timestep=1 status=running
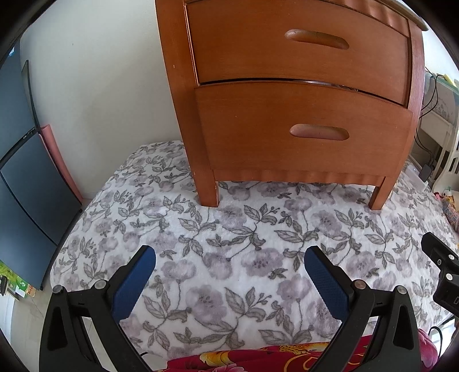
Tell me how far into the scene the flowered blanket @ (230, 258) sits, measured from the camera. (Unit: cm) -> ~31.5 cm
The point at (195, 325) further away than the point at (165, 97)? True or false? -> False
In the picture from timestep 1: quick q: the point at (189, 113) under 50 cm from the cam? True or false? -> True
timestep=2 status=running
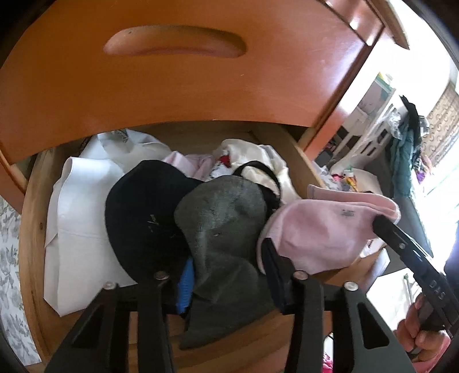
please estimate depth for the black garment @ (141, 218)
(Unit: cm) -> ~11.2 cm
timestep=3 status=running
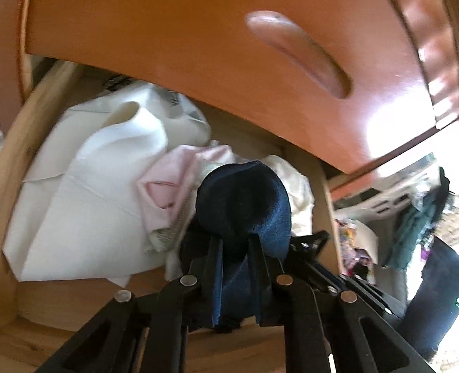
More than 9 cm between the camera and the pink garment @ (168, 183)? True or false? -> True
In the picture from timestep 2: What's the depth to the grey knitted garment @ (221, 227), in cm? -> ~11.5 cm
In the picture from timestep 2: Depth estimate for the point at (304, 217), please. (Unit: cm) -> ~12.7 cm
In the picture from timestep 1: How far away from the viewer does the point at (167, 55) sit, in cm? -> ~19.3 cm
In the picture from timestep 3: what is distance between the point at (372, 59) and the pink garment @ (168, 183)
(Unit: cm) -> ~17.8 cm
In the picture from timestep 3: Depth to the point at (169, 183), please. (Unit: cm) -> ~15.5 cm
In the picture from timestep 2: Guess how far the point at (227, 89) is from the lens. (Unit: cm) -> ~12.7 cm
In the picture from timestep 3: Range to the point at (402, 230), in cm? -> ~66.5 cm
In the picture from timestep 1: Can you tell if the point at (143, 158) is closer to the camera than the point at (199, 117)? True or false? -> False
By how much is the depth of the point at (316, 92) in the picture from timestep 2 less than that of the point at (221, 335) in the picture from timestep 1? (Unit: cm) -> 5.7 cm
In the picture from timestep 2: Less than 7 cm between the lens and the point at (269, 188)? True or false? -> False
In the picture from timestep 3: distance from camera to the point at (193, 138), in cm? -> ~21.0 cm
